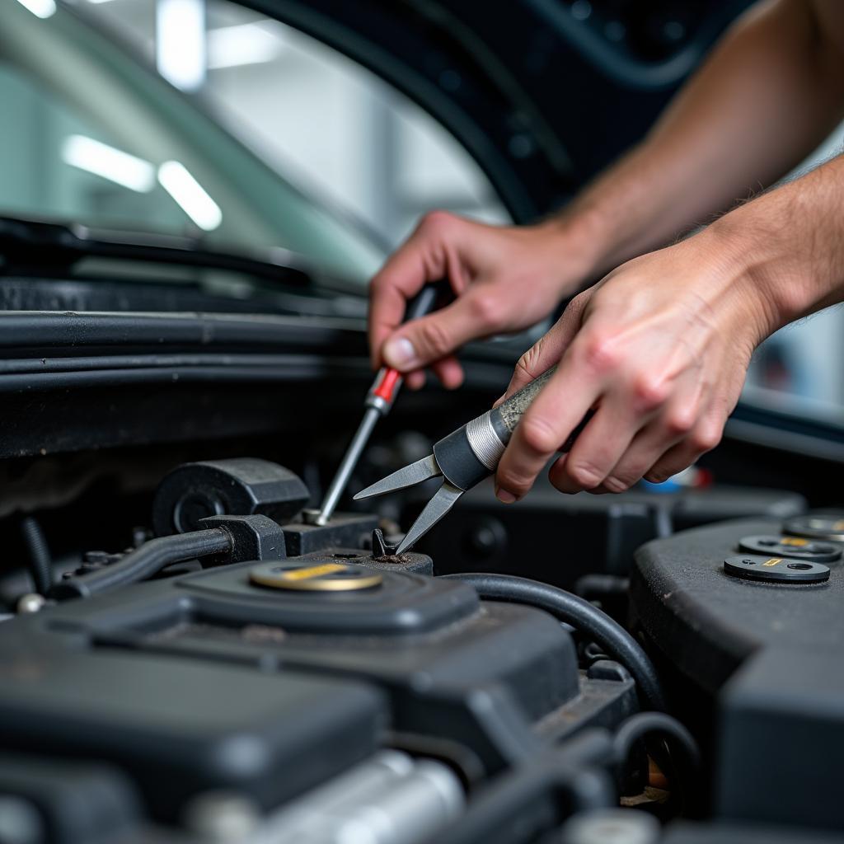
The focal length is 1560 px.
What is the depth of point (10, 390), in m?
0.825
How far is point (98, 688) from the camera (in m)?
0.621
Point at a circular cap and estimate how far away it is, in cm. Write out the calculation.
Pixel: (315, 576)
Edge pixels: (249, 574), (382, 578)
Apparent size = sqrt((382 - 249)^2 + (578 - 574)^2) = 133 px
Physical size: about 6.3 cm
Depth = focal length * physical size / apparent size = 1560 * 6.3 / 133 = 73.9 cm
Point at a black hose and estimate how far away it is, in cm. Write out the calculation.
Pixel: (578, 621)
Edge pixels: (442, 575), (664, 699)
Apparent size = sqrt((664 - 442)^2 + (699 - 575)^2) = 254 px
Physical size: about 13.0 cm
Depth = focal length * physical size / apparent size = 1560 * 13.0 / 254 = 79.8 cm
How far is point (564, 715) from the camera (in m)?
0.719
